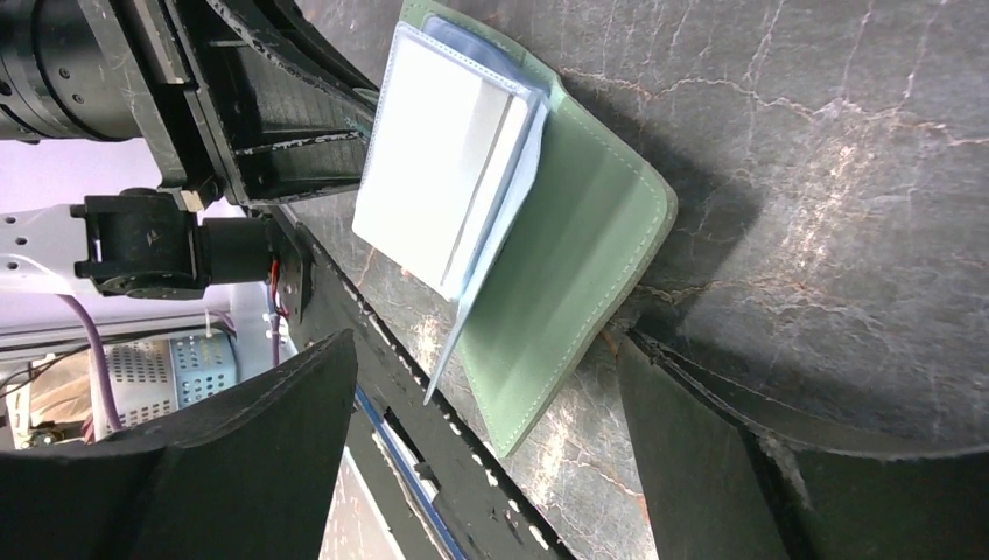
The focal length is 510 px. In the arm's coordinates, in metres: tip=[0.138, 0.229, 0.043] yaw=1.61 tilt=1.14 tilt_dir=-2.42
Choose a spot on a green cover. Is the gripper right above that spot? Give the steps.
Green cover: at (598, 209)
Spot straight below the gripper: (525, 332)
Error right in the image ≈ 0.027 m
Error up in the image ≈ 0.037 m
Image right, in the arm's axes = (cos(yaw), sin(yaw)) = (cos(1.61), sin(1.61)) = (-0.039, 0.999)
Image up, in the arm's axes = (-sin(yaw), cos(yaw)) = (-0.999, -0.039)
Move = error right × image right + error up × image up = 0.027 × (-0.039, 0.999) + 0.037 × (-0.999, -0.039) = (-0.038, 0.026) m
Target = tip + move = (0.138, 0.229) + (-0.038, 0.026) = (0.100, 0.255) m
Distance to move = √((-0.038)² + 0.026²) = 0.046 m
Lined up (within 0.02 m)? 0.046 ≥ 0.02, so no
